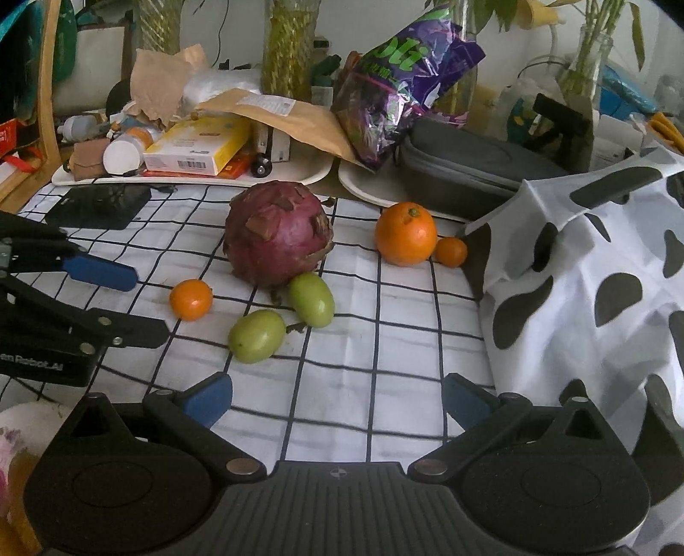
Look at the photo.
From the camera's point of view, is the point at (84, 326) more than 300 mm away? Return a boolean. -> False
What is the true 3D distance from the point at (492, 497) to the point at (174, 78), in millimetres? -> Straight line: 518 mm.
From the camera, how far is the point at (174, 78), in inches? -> About 13.0 in from the camera.
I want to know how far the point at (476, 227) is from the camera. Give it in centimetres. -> 27.3 cm or so.
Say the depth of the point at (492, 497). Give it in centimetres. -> 4.4 cm or so.
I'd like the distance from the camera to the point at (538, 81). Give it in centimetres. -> Somewhere near 35.5 cm.
